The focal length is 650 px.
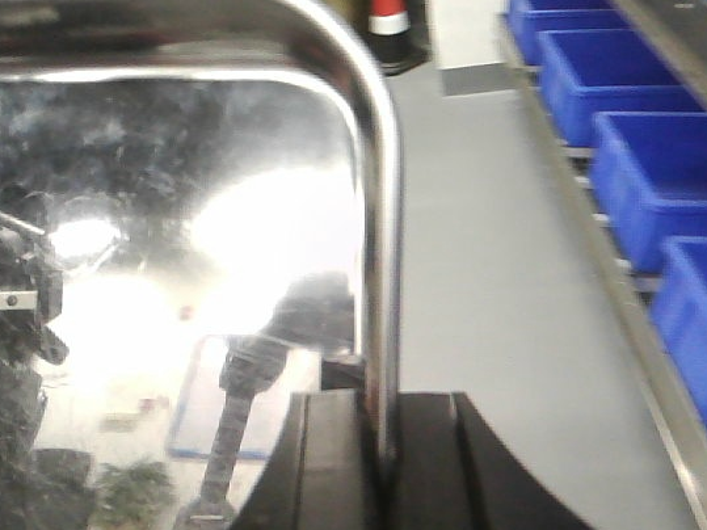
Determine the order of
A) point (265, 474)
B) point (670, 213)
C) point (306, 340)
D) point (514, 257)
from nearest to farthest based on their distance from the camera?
point (265, 474), point (306, 340), point (670, 213), point (514, 257)

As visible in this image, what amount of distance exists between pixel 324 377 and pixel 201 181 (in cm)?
5.9

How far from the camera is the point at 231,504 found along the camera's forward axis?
0.169 m

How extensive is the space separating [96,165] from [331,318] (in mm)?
74

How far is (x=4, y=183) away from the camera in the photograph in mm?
172

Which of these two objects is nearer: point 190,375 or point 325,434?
point 325,434

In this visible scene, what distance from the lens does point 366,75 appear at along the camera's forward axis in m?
0.141

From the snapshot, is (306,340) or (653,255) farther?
(653,255)

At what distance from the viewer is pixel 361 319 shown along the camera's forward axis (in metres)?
0.164

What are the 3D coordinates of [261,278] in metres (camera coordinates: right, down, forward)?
(-0.023, 0.003, 0.163)

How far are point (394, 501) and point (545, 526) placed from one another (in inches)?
0.87

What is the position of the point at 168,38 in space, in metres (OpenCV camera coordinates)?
(-0.048, -0.059, 0.170)

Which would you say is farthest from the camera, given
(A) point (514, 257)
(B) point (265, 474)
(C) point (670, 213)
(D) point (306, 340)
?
(A) point (514, 257)

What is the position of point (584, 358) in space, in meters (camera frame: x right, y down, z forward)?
(0.503, 0.205, 1.412)

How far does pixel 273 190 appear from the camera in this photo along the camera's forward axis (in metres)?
0.161

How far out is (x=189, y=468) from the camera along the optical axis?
16.0cm

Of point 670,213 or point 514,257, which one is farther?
point 514,257

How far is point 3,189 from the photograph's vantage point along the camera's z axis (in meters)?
0.172

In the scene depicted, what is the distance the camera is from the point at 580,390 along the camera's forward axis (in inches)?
51.57

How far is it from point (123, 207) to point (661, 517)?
3.271ft

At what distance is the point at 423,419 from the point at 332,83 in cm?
9.7

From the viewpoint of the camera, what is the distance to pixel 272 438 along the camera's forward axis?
0.543 feet

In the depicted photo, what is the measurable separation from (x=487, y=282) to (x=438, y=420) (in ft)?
4.647
